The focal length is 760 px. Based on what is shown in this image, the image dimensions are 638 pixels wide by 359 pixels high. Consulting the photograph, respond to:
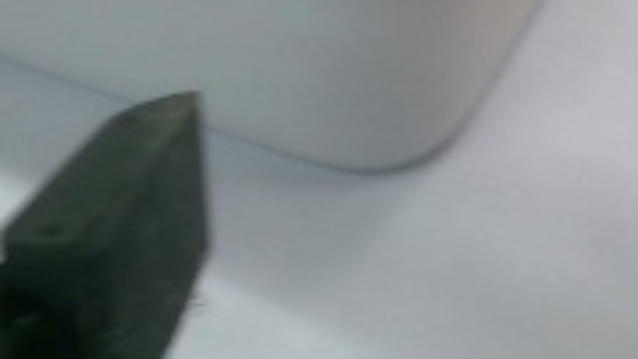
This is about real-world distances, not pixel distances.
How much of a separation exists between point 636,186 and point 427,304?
5.9cm

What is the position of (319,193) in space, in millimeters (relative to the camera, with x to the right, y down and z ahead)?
(1, 3, 194)

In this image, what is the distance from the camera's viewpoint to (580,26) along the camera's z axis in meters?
0.219

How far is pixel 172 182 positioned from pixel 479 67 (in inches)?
4.93

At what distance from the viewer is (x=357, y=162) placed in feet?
0.609

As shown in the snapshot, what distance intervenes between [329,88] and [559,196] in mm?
62

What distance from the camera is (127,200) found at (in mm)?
75

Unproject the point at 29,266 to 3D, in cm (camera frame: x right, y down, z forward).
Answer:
(-2.4, 0.7, 6.8)

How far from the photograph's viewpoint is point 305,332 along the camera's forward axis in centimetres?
16.9

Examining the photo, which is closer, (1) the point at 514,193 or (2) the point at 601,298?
(2) the point at 601,298

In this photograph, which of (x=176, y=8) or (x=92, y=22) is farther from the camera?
(x=92, y=22)

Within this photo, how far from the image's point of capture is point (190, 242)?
9.2 cm

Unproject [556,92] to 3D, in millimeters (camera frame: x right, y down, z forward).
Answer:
(66, -24, 203)

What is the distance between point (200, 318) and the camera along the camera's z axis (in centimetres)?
17.7

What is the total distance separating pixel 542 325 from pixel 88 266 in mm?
115

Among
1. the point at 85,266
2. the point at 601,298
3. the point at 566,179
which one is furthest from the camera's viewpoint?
the point at 566,179

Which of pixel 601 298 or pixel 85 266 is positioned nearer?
pixel 85 266

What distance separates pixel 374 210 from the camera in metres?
0.188

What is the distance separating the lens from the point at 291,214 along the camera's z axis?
0.191 meters

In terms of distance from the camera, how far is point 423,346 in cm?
16.1

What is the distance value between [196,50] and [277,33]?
0.027 metres

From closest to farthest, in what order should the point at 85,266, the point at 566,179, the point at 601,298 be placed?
the point at 85,266 → the point at 601,298 → the point at 566,179

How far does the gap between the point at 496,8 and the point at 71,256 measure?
0.146 m
